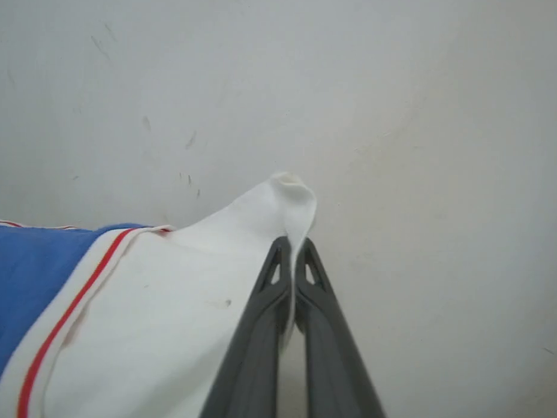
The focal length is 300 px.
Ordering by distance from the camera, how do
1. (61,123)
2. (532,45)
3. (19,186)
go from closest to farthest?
(532,45) < (61,123) < (19,186)

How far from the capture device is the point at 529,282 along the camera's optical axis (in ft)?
1.31

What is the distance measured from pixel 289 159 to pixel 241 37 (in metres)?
0.15

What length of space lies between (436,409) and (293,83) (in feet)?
2.01

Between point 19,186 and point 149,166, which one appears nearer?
point 149,166

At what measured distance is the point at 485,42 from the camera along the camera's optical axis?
30.6 centimetres

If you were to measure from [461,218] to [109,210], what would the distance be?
50.6cm

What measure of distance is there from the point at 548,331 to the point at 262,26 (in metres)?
0.60

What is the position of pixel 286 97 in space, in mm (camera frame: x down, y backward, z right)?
(-134, -356, 10)

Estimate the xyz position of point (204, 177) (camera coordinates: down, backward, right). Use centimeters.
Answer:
(-4.3, -41.3, -10.3)

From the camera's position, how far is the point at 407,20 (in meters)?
0.31

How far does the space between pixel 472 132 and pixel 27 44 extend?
0.57m

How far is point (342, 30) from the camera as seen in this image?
32.2cm

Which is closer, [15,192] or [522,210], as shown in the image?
[522,210]

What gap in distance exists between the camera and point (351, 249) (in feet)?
1.38

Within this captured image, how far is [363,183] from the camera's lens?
15.01 inches

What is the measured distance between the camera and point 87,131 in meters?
0.41

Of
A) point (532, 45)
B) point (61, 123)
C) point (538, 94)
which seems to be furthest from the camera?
point (61, 123)

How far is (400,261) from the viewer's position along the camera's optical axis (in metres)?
0.42

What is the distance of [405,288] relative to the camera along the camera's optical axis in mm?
431

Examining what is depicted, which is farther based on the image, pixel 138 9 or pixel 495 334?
pixel 495 334

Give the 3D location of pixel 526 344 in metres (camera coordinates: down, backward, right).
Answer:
(0.216, -0.441, 0.392)

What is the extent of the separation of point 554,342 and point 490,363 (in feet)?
0.33
